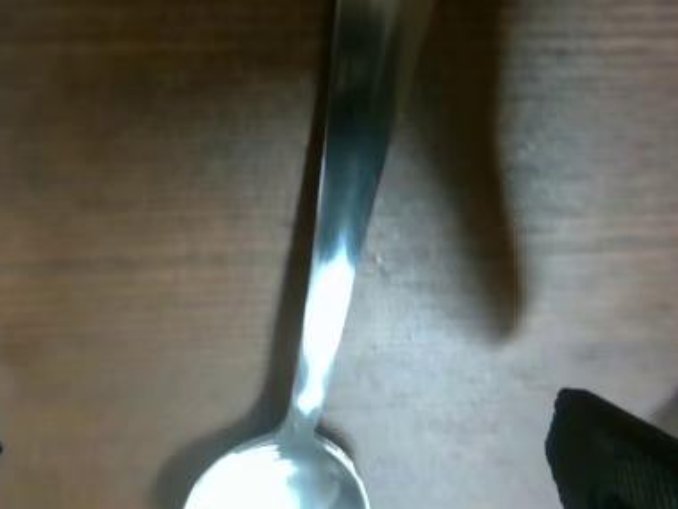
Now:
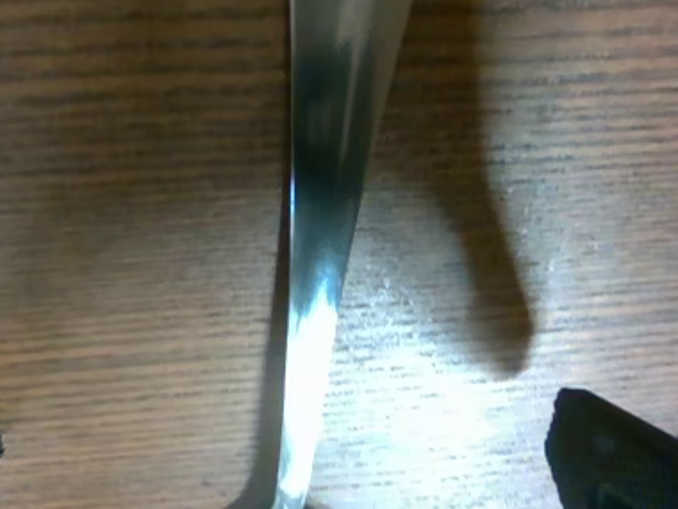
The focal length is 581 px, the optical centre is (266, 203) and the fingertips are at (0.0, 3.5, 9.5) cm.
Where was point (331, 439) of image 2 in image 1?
[347, 359]
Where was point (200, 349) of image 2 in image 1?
[215, 255]
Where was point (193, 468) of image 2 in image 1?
[202, 384]
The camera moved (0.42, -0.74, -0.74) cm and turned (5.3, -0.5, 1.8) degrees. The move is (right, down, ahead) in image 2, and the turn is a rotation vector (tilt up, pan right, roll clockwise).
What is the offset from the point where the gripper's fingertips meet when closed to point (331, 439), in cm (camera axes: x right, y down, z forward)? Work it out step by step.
Same point in image 1: (347, 359)
Lens distortion: small
Without the rotation = (347, 359) rotated by (-5.3, 0.5, -1.8) degrees = (361, 416)
Shift in x = 361 − 331 = 30 px
Pixels from centre = 361 − 266 = 95 px
Depth = (focal length × move right − pixels from centre × move ahead) ÷ shift = (581 × 0.42 − 95 × (-0.74)) ÷ 30 = (244.02 − (-70.3)) ÷ 30 = 314.32 ÷ 30 = 10.5 cm
Right of the camera = (x − centre x) × depth ÷ focal length = (331 − 266) × 10.5 ÷ 581 = 1.2 cm
Down from the camera = (y − centre y) × depth ÷ focal length = (439 − 203) × 10.5 ÷ 581 = 4.3 cm
From the fingertips = (right, down, depth) − fingertips = (1.2, 4.3, 10.5) − (0.0, 3.5, 9.5) = (1.2, 0.8, 1.0) cm
Between the fingers? maybe
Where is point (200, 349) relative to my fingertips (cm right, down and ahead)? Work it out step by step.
Same point in image 1: (215, 255)
Lens distortion: small
Without the rotation = (215, 255) rotated by (-5.3, 0.5, -1.8) degrees = (222, 311)
Shift in y = 311 − 349 = -38 px
Pixels from centre = 311 − 203 = 108 px
Depth = (focal length × move down − pixels from centre × move ahead) ÷ shift = (581 × (-0.74) − 108 × (-0.74)) ÷ (-38) = (-429.94 − (-79.92)) ÷ (-38) = -350.02 ÷ (-38) = 9.2 cm
Right of the camera = (x − centre x) × depth ÷ focal length = (200 − 266) × 9.2 ÷ 581 = -1.0 cm
Down from the camera = (y − centre y) × depth ÷ focal length = (349 − 203) × 9.2 ÷ 581 = 2.3 cm
From the fingertips = (right, down, depth) − fingertips = (-1.0, 2.3, 9.2) − (0.0, 3.5, 9.5) = (-1.0, -1.2, -0.3) cm
Between the fingers? maybe
